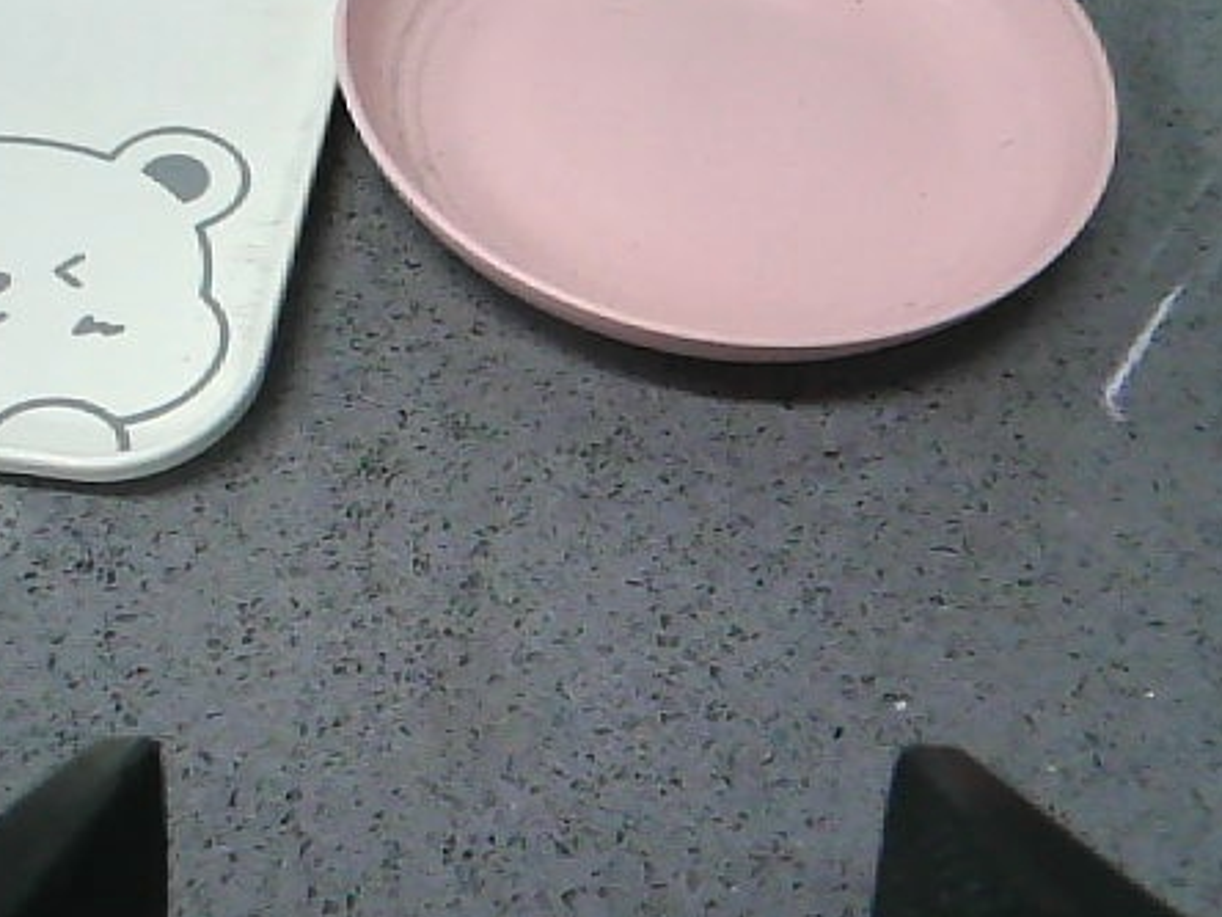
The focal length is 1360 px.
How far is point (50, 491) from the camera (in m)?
0.29
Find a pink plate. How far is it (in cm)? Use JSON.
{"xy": [727, 119], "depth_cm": 36.7}
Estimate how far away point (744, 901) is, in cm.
25.9
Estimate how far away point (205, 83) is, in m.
0.36
